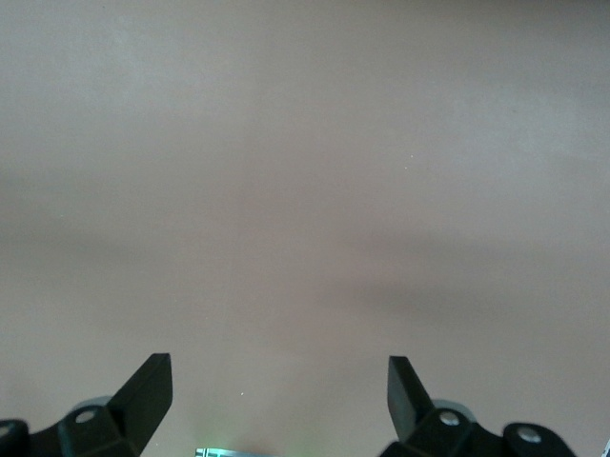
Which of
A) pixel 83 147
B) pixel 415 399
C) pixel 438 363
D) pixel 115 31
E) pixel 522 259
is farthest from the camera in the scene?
pixel 438 363

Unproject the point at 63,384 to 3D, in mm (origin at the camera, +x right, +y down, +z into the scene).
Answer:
(-427, 270, 639)

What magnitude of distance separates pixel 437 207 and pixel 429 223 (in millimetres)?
28

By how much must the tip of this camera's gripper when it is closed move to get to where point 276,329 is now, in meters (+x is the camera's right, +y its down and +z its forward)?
(-0.041, 0.109, 0.459)

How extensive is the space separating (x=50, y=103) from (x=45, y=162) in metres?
0.087

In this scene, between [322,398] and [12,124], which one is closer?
[12,124]

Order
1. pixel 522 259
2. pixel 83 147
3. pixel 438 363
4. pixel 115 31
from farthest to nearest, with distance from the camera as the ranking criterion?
1. pixel 438 363
2. pixel 522 259
3. pixel 83 147
4. pixel 115 31

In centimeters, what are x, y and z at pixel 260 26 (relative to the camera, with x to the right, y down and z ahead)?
(-6.5, -28.4, 51.0)

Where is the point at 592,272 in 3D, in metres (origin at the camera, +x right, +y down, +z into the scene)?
(0.473, 0.071, 0.606)

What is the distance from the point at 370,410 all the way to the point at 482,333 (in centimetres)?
24.2

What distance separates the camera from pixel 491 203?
0.577 metres

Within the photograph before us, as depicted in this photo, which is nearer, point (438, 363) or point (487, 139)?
point (487, 139)

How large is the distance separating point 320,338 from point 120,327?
33.8 centimetres

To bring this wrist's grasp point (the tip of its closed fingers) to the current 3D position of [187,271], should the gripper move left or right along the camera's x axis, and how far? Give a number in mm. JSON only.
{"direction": "left", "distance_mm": 183}

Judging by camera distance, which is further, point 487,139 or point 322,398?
point 322,398

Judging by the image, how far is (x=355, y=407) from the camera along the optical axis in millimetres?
662

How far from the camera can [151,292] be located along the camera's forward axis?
602 mm

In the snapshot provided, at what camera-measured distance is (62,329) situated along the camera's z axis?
61.4cm

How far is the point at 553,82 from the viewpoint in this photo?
1.757 feet

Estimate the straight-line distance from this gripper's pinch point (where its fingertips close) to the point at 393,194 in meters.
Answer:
0.447

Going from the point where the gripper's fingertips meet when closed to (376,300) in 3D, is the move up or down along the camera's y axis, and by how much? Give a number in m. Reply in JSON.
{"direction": "down", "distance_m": 0.057}

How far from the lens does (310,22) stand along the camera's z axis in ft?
1.674

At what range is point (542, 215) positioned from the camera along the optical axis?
583mm

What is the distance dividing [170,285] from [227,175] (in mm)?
205

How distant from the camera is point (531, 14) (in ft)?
1.684

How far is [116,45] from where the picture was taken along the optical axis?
1.682 ft

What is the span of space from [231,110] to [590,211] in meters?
0.583
